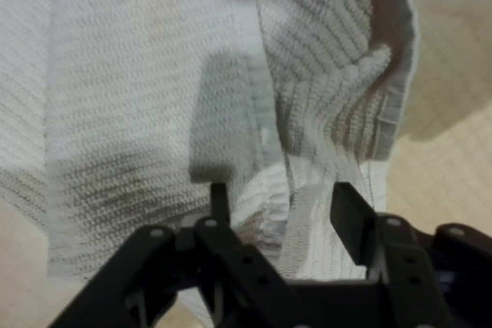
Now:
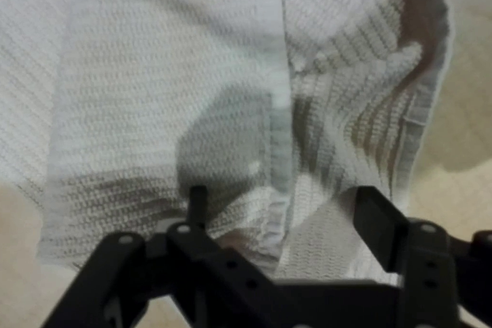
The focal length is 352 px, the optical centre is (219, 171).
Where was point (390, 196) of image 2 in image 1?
[368, 186]
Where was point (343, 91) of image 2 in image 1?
[320, 97]
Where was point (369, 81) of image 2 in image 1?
[344, 86]
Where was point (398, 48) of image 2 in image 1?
[369, 50]
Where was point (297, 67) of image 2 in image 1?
[276, 74]
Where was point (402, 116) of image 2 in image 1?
[376, 116]
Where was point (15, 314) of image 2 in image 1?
[25, 323]
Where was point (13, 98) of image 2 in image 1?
[2, 122]
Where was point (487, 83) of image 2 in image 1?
[452, 76]
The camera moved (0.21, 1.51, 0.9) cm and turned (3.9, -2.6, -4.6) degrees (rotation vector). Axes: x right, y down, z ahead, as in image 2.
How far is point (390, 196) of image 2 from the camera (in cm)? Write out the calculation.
Match in image 1: (368, 186)
Lens distortion: small
Corrected for the turn = (368, 186) rotated by (-3.9, 2.6, 4.6) degrees = (386, 224)
Disparity in y = 224 - 196 = 28 px
Pixels from centre = 224 - 171 = 53 px
Depth = (focal length × move down - pixels from centre × move ahead) / disparity = (352 × 1.51 - 53 × 0.9) / 28 = (531.52 - 47.7) / 28 = 483.82 / 28 = 17.3 cm
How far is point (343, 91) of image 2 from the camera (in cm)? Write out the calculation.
Match in image 1: (320, 97)
Lens distortion: small
Corrected for the turn = (320, 97) rotated by (-3.9, 2.6, 4.6) degrees = (341, 130)
Disparity in y = 130 - 91 = 39 px
Pixels from centre = 130 - 171 = -41 px
Depth = (focal length × move down - pixels from centre × move ahead) / disparity = (352 × 1.51 - (-41) × 0.9) / 39 = (531.52 - (-36.9)) / 39 = 568.42 / 39 = 14.6 cm
